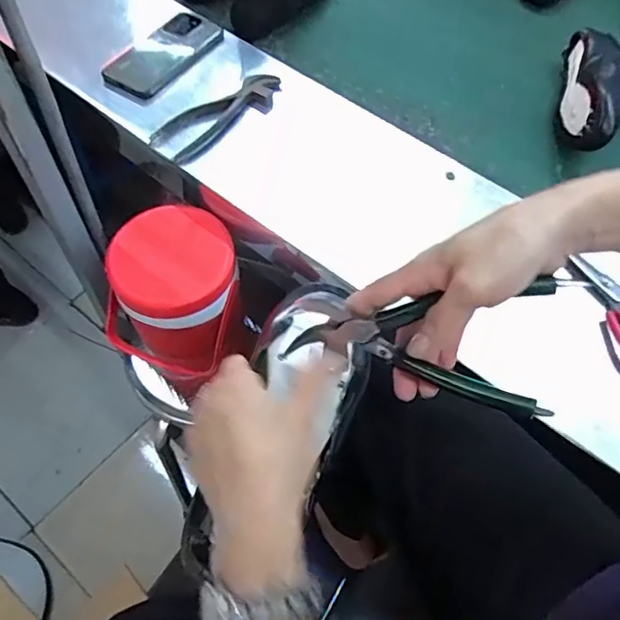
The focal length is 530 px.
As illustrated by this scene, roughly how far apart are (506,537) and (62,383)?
1165mm

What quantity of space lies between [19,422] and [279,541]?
1.246 m

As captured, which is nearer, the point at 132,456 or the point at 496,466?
the point at 496,466

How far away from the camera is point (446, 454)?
0.500 m

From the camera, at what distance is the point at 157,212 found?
637 mm

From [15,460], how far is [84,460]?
0.156 meters

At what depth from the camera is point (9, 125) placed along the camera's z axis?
50.7cm

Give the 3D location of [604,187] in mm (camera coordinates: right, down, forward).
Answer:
(167, -69, 302)

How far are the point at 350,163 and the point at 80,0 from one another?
46.0 cm

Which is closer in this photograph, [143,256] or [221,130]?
[143,256]

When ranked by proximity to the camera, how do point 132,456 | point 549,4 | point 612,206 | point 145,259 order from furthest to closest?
point 132,456 → point 549,4 → point 145,259 → point 612,206

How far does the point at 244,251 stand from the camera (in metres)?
0.645

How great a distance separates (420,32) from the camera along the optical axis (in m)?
0.957

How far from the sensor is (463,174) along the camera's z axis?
65.0 centimetres

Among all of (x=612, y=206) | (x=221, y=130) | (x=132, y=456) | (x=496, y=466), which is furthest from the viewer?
(x=132, y=456)

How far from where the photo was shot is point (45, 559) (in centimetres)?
107.9

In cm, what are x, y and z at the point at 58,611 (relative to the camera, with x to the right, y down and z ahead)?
(-47.4, 56.8, 100.6)

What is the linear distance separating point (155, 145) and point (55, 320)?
2.990ft

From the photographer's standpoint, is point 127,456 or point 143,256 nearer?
point 143,256

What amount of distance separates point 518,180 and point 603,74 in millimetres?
174

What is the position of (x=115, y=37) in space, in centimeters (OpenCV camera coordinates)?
(-28.6, -40.0, 78.4)

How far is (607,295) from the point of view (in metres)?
0.548

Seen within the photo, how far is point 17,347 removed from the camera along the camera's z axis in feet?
4.405
